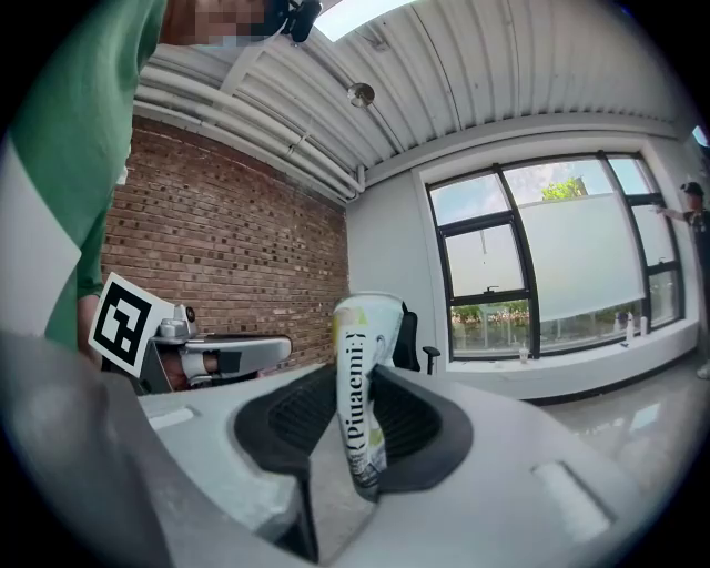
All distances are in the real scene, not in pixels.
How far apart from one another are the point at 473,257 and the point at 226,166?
2.517 m

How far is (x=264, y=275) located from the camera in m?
1.265

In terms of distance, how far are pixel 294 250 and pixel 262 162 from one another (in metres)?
0.951

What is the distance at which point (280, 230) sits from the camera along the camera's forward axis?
4.672ft

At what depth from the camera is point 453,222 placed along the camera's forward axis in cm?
169.4

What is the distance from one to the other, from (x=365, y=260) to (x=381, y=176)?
1087mm

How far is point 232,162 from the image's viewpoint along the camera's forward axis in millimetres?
1048

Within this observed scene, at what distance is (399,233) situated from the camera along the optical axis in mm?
1797

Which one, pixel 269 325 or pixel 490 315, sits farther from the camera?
pixel 490 315

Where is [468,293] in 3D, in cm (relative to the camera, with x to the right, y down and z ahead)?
(121.0, 10.0, 159.1)

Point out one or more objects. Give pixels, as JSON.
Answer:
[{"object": "can", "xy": [361, 384]}]

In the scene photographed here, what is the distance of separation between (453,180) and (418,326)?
1.807m

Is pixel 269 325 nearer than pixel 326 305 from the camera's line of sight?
Yes

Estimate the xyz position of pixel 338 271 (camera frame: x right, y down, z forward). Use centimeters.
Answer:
(-20.9, -15.8, 201.6)

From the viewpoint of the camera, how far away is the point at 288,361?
1.332 metres

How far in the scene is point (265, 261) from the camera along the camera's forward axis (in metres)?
1.287

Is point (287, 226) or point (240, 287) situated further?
point (287, 226)

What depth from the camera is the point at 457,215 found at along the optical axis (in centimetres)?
168.6
